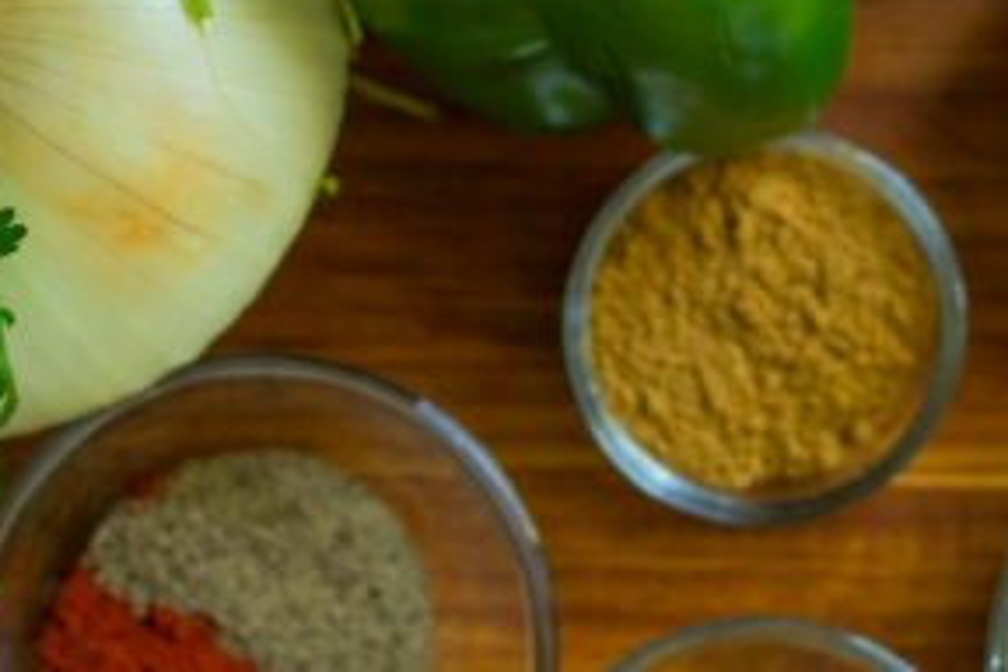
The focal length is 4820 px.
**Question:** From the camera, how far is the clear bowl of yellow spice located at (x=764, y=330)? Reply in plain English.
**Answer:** Somewhere near 71.4 centimetres.

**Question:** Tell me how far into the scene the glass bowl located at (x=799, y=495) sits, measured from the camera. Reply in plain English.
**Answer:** 71.4 centimetres.

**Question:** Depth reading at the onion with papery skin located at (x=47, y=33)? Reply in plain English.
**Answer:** About 66.7 centimetres from the camera.

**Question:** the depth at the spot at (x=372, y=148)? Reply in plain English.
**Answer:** 72.9 centimetres.

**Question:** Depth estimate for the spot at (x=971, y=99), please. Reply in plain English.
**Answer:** The depth is 72.8 centimetres.

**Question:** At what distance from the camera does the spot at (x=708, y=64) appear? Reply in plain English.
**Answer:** The camera is 67.1 centimetres from the spot at (x=708, y=64).

